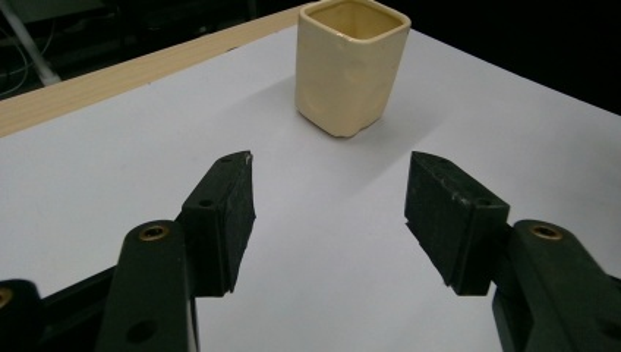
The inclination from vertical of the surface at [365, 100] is 1°.
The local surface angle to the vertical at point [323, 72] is 1°.
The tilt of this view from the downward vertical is 41°.
